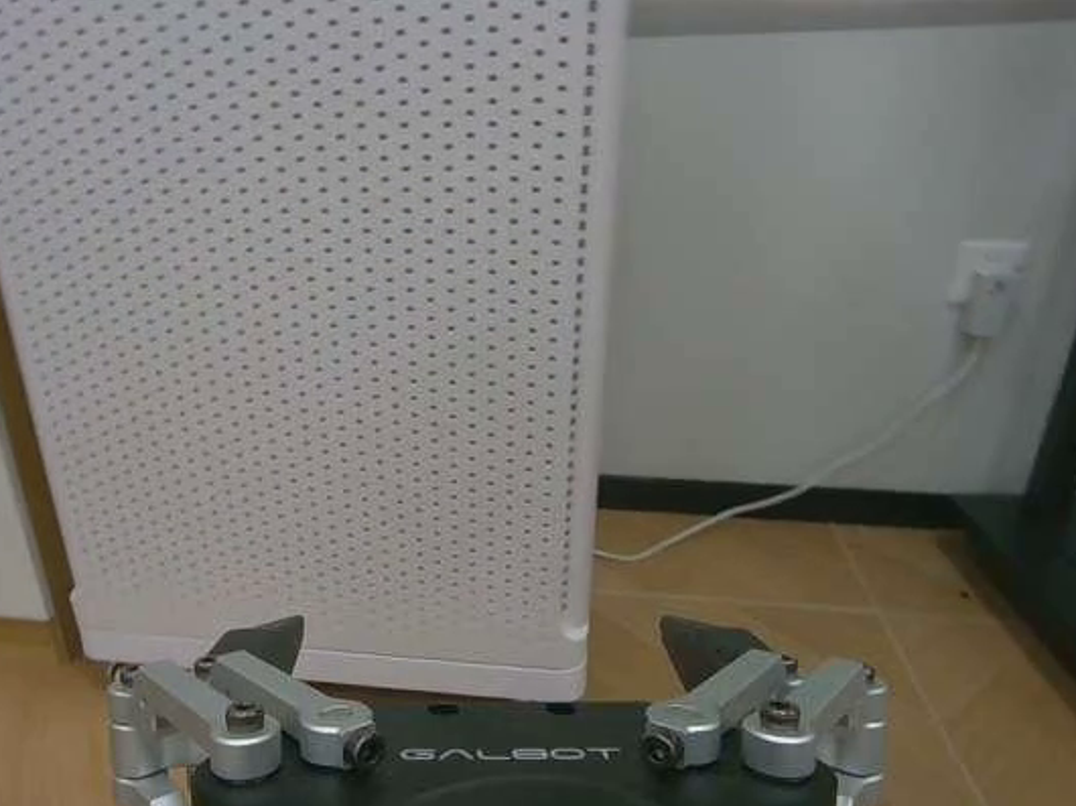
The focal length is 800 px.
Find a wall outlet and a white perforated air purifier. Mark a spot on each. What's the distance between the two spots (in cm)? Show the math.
Wall outlet: at (989, 271), depth ≈ 103.9 cm
White perforated air purifier: at (293, 189), depth ≈ 63.2 cm
Offset in the image plane ≈ 83.5 cm
Depth offset = 103.9 - 63.2 = 40.7 cm
Distance = √(offset in the image plane² + depth offset²) = √(83.5² + 40.7²) = 92.9 cm
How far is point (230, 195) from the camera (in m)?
0.64
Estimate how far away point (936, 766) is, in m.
0.80
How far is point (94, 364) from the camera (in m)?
0.73
